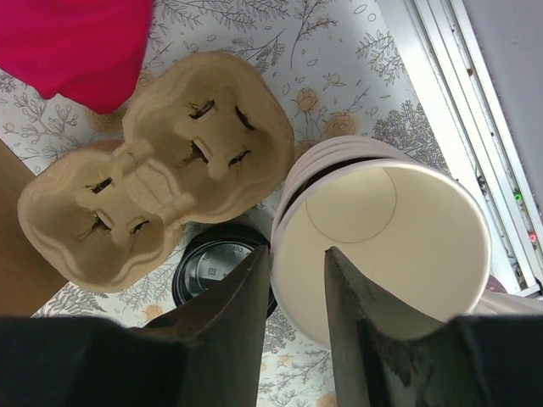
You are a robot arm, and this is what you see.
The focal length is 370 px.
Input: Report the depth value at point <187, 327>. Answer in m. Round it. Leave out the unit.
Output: 0.07
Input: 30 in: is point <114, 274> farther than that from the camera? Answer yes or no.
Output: no
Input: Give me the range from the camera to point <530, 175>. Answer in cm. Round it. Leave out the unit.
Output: 37
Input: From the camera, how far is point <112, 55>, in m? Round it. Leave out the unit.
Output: 0.29
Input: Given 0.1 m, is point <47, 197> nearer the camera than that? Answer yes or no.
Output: no
